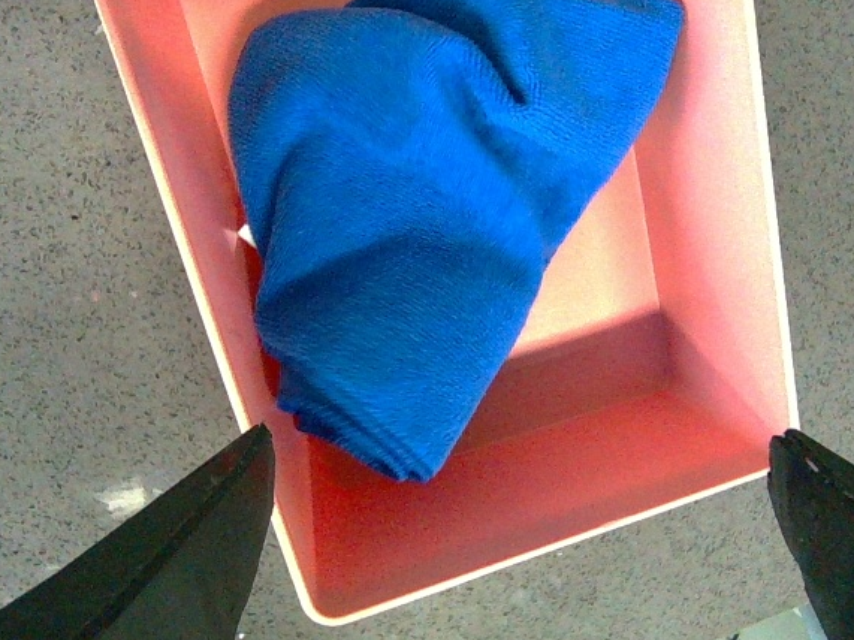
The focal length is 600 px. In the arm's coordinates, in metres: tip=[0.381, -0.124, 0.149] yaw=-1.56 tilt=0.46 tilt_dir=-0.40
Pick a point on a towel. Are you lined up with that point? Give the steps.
Towel: pixel (434, 201)
Going straight down, the gripper lands at: (413, 331)
Error right in the picture ≈ 0.010 m
Error up in the picture ≈ 0.053 m
Picture right, in the arm's axes = (cos(yaw), sin(yaw)) = (cos(-1.56), sin(-1.56)) = (0.011, -1.000)
Picture up, in the arm's axes = (-sin(yaw), cos(yaw)) = (1.000, 0.011)
Move = error right * picture right + error up * picture up = 0.010 * (0.011, -1.000) + 0.053 * (1.000, 0.011) = (0.053, -0.009) m
Goal = tip + move = (0.381, -0.124) + (0.053, -0.009) = (0.434, -0.133) m
Length of the move = sqrt(0.053^2 + (-0.009)^2) = 0.054 m
Lined up (within 0.02 m)? 0.054 >= 0.02, so no
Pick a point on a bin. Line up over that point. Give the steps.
Bin: pixel (717, 397)
Going straight down, the gripper lands at: (413, 331)
Error right in the picture ≈ 0.171 m
Error up in the picture ≈ -0.045 m
Picture right, in the arm's axes = (cos(yaw), sin(yaw)) = (cos(-1.56), sin(-1.56)) = (0.011, -1.000)
Picture up, in the arm's axes = (-sin(yaw), cos(yaw)) = (1.000, 0.011)
Move = error right * picture right + error up * picture up = 0.171 * (0.011, -1.000) + (-0.045) * (1.000, 0.011) = (-0.043, -0.171) m
Goal = tip + move = (0.381, -0.124) + (-0.043, -0.171) = (0.338, -0.295) m
Length of the move = sqrt((-0.043)^2 + (-0.171)^2) = 0.176 m
Lined up before the move (within 0.02 m)? 0.176 >= 0.02, so no
